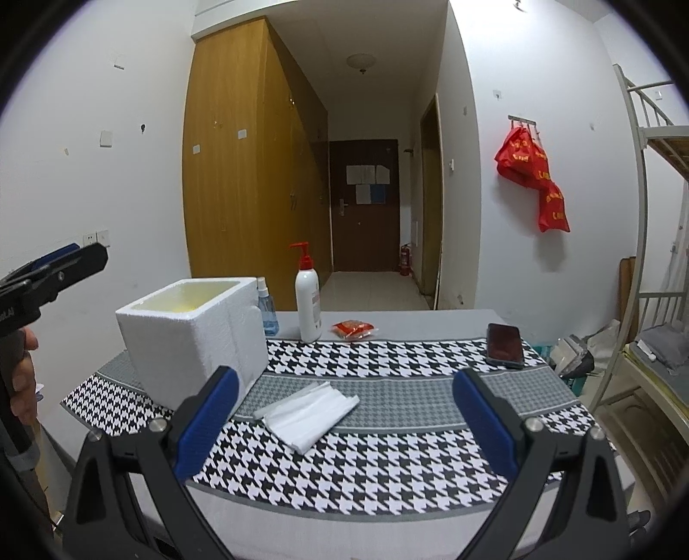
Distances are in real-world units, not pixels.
[request] dist the spot at pixel column 339, row 112 to the spot at pixel column 565, row 343?
[reply] 4.06 metres.
[request] Is the spot at pixel column 339, row 112 more in the foreground than the spot at pixel column 302, row 347? Yes or no?
[reply] No.
[request] What's the z-distance of the spot at pixel column 455, row 175 from the camera?
[reply] 1.61 metres.
[request] Depth estimate for the spot at pixel column 217, row 391, please.
[reply] 0.09 metres.
[request] Please estimate how far the spot at pixel column 455, row 175 lies from the spot at pixel column 231, row 439.
[reply] 1.91 metres.
[request] How far away does the spot at pixel column 565, row 343 sit from the point where this was shot?
[reply] 1.25 metres.
[request] For this image, determine the depth of the spot at pixel column 397, row 109.
[reply] 3.25 metres.
